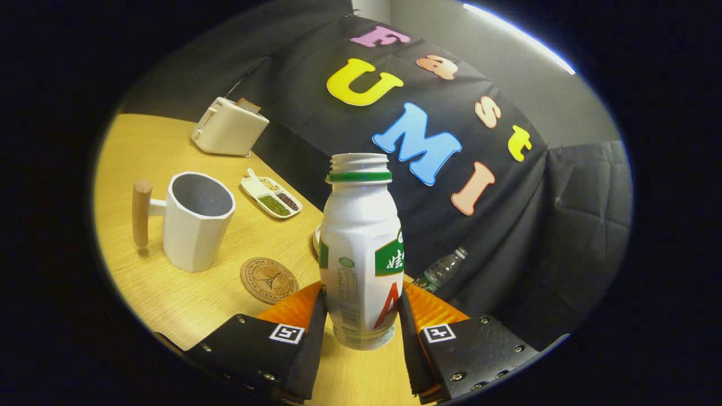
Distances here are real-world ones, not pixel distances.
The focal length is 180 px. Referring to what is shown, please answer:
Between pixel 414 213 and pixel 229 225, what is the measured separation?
739 mm

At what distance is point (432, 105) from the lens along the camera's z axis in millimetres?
722

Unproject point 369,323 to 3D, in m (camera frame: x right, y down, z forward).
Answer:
(0.002, 0.087, 0.102)

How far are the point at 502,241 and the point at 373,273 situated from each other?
3.161ft

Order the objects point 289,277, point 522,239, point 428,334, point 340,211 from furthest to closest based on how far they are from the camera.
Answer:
point 522,239
point 289,277
point 340,211
point 428,334

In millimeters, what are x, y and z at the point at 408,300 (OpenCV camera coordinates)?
(27, 68, 106)

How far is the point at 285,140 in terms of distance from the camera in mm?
777

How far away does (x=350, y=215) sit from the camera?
0.094 meters

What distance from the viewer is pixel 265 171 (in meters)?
0.736

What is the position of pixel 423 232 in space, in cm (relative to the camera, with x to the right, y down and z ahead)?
(27.7, 12.5, 86.1)

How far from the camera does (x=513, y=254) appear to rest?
66.5 cm

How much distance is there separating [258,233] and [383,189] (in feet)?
1.089

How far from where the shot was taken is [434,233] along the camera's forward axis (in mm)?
862

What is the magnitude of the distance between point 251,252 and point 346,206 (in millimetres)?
269

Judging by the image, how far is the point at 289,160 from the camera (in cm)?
79.8

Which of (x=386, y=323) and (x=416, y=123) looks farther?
(x=416, y=123)

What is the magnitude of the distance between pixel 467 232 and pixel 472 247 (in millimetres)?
99

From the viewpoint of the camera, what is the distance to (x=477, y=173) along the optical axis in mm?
795

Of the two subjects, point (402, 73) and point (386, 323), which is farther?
point (402, 73)

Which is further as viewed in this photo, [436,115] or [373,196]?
[436,115]

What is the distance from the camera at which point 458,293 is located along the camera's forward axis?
751 mm

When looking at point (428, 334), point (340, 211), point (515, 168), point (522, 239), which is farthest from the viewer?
point (515, 168)

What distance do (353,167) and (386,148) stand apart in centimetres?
74.5
